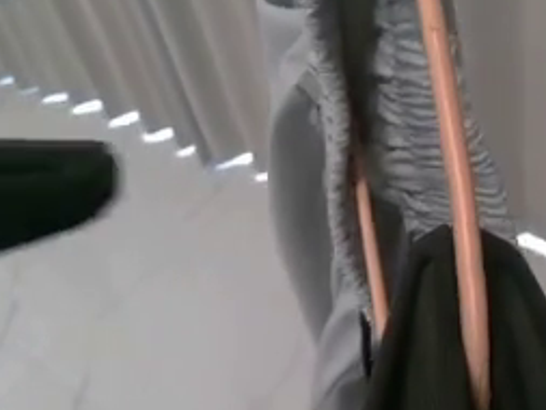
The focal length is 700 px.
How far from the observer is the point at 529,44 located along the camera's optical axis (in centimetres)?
129.1

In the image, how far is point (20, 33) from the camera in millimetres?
2738

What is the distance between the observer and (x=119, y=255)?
2.01 metres

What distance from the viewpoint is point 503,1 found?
49.98 inches

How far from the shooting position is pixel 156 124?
240.5 centimetres

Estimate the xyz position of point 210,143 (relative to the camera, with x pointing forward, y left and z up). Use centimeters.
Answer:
(216.9, 17.6, 17.8)

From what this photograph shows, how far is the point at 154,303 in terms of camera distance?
1808 millimetres

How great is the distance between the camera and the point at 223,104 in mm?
2080

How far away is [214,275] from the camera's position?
72.07 inches

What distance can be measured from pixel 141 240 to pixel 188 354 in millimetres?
496

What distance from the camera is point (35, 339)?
5.930 ft

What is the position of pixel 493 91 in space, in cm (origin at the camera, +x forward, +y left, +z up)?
(138.7, -44.4, 23.0)

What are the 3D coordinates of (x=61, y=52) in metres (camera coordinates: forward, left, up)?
(2.624, 0.709, 0.515)

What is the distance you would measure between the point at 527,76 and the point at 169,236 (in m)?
1.09

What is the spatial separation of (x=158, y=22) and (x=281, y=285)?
79.7cm
